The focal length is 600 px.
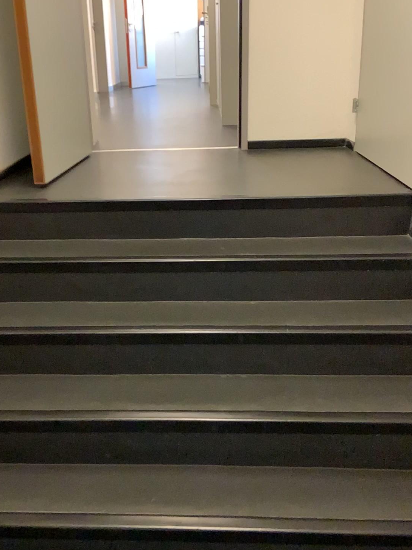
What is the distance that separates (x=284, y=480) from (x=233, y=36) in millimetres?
3508

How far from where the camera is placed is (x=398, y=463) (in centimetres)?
190

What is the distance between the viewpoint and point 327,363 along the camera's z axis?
208 cm

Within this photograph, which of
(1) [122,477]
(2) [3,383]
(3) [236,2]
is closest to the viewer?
(1) [122,477]

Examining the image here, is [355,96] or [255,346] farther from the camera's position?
[355,96]

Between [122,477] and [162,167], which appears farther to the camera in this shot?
[162,167]

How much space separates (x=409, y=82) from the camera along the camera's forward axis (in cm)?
242

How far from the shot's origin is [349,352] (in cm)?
208

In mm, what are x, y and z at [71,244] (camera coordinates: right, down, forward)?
(-530, -121, 2363)

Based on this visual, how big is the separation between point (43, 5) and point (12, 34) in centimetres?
37

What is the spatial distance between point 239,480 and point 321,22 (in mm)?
2578

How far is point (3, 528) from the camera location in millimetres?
1708

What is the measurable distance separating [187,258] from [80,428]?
731 mm

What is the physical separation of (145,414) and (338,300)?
83 centimetres

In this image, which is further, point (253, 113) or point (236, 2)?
point (236, 2)

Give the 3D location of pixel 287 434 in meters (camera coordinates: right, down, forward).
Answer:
(0.25, 0.50, 1.91)

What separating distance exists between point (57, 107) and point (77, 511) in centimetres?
190

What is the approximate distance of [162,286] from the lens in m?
2.31

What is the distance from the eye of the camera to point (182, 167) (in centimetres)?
309

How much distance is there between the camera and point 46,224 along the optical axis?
8.11 ft

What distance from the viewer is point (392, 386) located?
6.67ft

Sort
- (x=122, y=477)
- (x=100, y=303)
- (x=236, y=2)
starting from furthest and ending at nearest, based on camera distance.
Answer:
(x=236, y=2) > (x=100, y=303) > (x=122, y=477)

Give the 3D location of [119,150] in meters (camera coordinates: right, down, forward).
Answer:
(-0.50, -0.72, 3.48)
